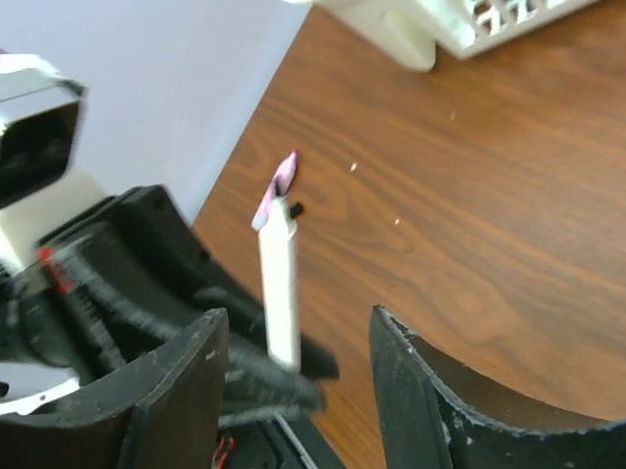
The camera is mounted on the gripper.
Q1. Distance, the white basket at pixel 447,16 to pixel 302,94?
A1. 23.8 centimeters

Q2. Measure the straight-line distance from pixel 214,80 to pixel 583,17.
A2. 42.9 centimeters

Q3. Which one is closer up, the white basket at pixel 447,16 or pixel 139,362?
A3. pixel 139,362

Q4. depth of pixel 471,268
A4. 36.6 centimeters

